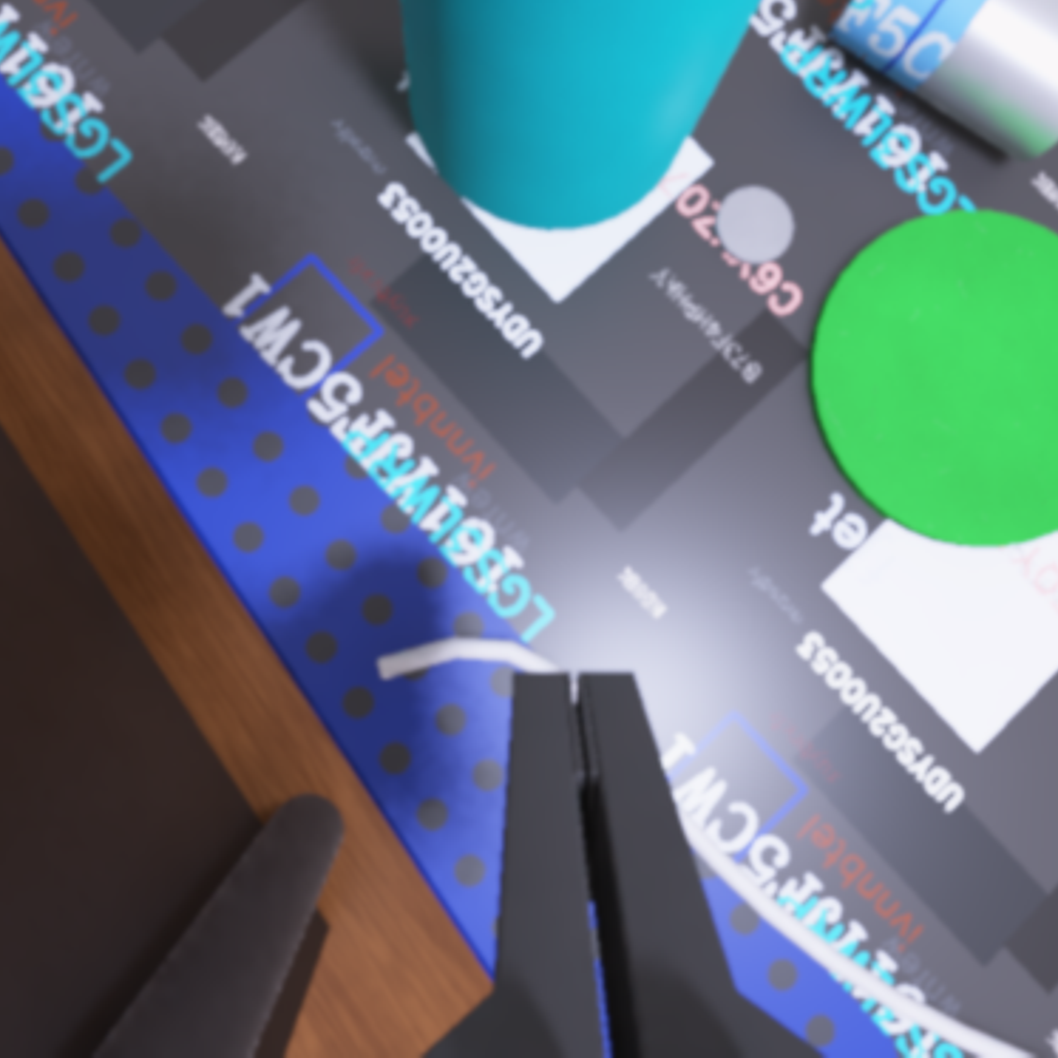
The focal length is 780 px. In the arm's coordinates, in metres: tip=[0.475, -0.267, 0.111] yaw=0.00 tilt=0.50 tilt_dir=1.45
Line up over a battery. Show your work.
Battery: pixel (991, 46)
Going straight down, the gripper lands at: (522, 664)
Gap right in the picture ≈ 0.109 m
Gap up in the picture ≈ 0.145 m
Picture right, in the arm's axes = (cos(yaw), sin(yaw)) = (cos(0.00), sin(0.00)) = (1.000, 0.000)
Picture up, in the arm's axes = (-sin(yaw), cos(yaw)) = (0.000, 1.000)
Move = gap right * picture right + gap up * picture up = 0.109 * (1.000, 0.000) + 0.145 * (0.000, 1.000) = (0.109, 0.145) m
New position = tip + move = (0.475, -0.267) + (0.109, 0.145) = (0.584, -0.122) m
Length of the move = sqrt(0.109^2 + 0.145^2) = 0.181 m
Lined up already (within 0.02 m)? 0.181 >= 0.02, so no
